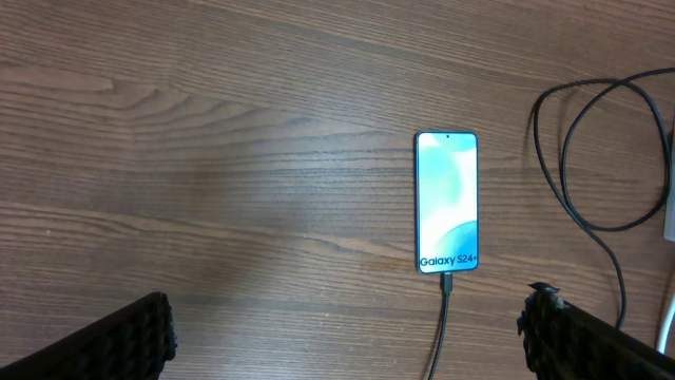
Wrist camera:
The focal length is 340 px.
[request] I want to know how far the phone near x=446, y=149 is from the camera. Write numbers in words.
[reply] thirty-eight centimetres
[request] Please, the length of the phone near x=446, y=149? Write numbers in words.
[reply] sixteen centimetres
